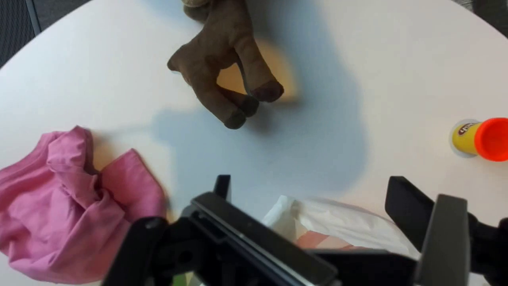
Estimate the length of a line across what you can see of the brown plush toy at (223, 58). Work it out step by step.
Real size ≈ 9.2 cm
Endpoints: (182, 76), (256, 44)
Size in pixels = √((256 − 182)² + (76 − 44)²) = 81 px
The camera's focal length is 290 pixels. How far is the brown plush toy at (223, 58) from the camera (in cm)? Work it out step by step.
Depth = focal length × real size ÷ size in pixels = 290 × 9.2 ÷ 81 = 32.9 cm
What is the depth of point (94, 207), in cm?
33.5
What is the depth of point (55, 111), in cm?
38.0
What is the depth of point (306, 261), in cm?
7.8
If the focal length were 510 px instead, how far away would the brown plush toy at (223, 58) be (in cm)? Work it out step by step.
Depth = focal length × real size ÷ size in pixels = 510 × 9.2 ÷ 81 = 57.9 cm
